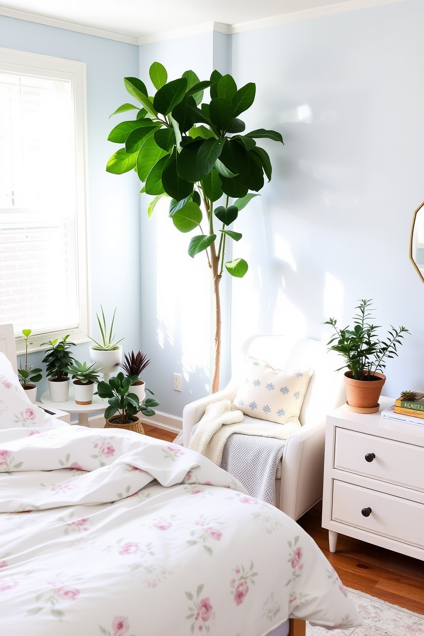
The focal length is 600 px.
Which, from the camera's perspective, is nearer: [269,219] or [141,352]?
[269,219]

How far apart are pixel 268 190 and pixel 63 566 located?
245 centimetres

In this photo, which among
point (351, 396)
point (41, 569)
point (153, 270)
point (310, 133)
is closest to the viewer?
point (41, 569)

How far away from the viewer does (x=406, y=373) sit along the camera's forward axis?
9.64 ft

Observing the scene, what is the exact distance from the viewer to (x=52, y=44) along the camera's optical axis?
341cm

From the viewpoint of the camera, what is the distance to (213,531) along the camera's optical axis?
165 cm

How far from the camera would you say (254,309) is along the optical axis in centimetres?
359

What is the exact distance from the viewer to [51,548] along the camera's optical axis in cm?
157

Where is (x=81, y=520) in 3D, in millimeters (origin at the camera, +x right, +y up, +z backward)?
(-370, -573, -1695)

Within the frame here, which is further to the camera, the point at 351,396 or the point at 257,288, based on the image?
the point at 257,288

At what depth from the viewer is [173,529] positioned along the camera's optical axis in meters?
1.66

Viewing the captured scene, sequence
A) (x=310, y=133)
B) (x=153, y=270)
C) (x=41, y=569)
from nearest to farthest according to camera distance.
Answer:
(x=41, y=569)
(x=310, y=133)
(x=153, y=270)

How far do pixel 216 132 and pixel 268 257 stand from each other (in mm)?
821

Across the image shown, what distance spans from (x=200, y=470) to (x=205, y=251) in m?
1.82

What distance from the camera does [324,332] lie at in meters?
3.27

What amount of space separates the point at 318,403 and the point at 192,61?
2137 mm

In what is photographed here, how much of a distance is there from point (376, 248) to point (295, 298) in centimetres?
57

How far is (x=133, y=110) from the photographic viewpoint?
384 cm

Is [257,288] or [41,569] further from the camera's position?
[257,288]

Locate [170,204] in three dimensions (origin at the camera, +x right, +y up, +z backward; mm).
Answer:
(-224, 609, -3215)

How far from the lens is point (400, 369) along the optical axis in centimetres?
296

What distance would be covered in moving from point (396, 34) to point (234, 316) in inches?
69.4

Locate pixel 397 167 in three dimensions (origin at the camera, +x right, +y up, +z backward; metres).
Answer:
(0.89, 0.72, -2.88)
